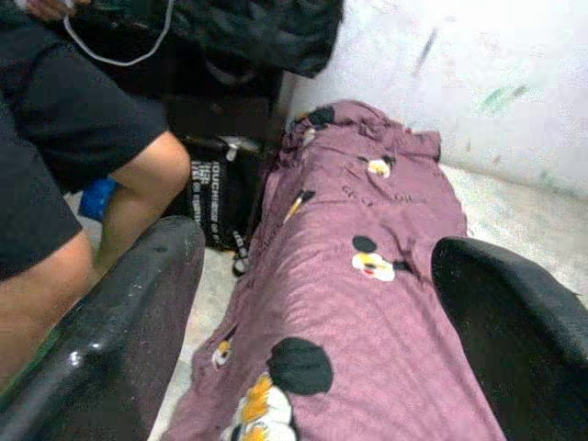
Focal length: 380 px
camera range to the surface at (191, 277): 9.3 centimeters
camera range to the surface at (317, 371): 51.3 centimeters
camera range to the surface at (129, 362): 6.0 centimeters
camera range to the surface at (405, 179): 109.8 centimeters
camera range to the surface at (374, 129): 129.9 centimeters
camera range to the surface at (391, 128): 132.8 centimeters
